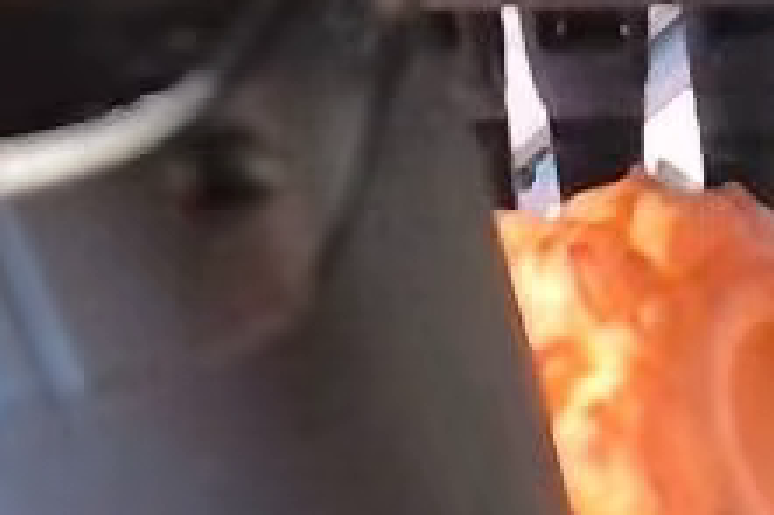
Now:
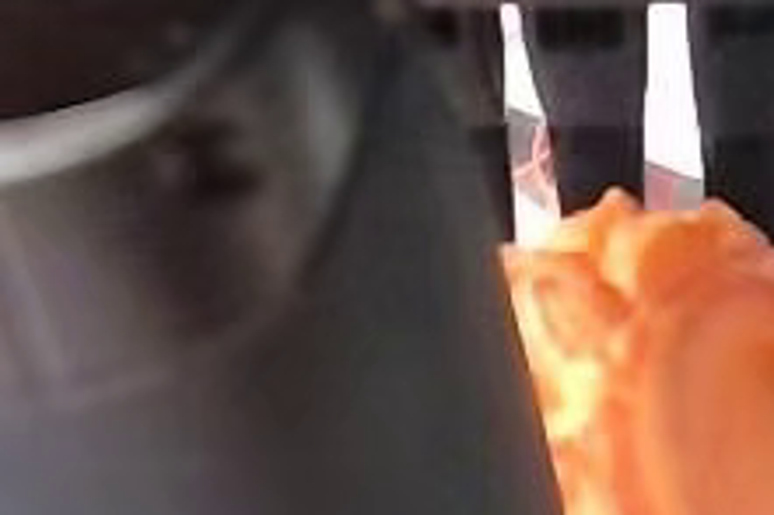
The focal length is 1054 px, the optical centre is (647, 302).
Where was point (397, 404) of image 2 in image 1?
on the gripper
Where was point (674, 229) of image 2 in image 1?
moved
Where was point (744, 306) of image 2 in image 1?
moved
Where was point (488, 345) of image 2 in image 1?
on the gripper
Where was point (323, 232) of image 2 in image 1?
on the gripper
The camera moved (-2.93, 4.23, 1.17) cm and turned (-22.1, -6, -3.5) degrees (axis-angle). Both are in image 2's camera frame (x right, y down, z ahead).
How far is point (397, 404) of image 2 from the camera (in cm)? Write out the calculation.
Same point in image 1: it moves with the camera, so can't triangulate
Depth by eye ≈ 5.2 cm
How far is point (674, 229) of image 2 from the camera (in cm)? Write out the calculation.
Same point in image 1: it moved, so can't triangulate
Depth by eye ≈ 12.2 cm
